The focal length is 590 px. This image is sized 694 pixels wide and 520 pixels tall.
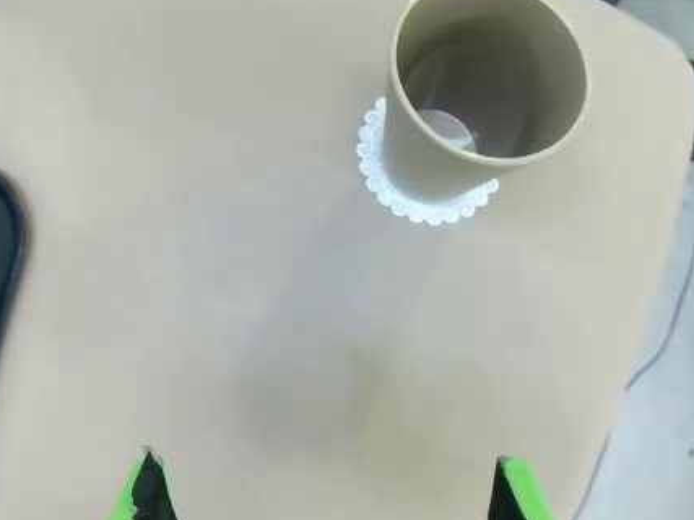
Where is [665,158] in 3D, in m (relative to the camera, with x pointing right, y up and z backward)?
(0.236, 0.079, -0.393)

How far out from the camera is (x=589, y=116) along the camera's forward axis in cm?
39.3

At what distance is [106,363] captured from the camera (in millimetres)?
371

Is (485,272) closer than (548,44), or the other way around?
(548,44)

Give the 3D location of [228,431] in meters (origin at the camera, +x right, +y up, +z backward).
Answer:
(-0.078, -0.112, -0.371)

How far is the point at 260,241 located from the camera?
37.9cm

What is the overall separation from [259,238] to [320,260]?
4.3cm

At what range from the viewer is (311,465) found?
0.371m

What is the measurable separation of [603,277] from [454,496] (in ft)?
0.600

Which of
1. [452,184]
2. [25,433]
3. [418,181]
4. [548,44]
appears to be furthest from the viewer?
[25,433]

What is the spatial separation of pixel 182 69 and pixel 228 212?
0.354 ft

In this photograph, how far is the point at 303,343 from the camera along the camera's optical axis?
37.6cm

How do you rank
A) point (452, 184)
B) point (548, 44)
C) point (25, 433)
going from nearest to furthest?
point (548, 44) → point (452, 184) → point (25, 433)

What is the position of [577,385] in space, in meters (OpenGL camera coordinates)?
(0.160, -0.084, -0.380)

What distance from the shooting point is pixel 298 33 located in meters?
0.389

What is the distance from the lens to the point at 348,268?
380 mm

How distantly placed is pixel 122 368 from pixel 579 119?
313mm

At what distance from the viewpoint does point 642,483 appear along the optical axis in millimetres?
1257

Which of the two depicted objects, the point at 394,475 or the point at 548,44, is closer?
the point at 548,44

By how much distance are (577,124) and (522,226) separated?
164 mm

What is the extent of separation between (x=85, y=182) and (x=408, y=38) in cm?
24.2

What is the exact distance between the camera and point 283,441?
37.2 centimetres

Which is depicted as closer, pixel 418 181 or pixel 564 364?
pixel 418 181
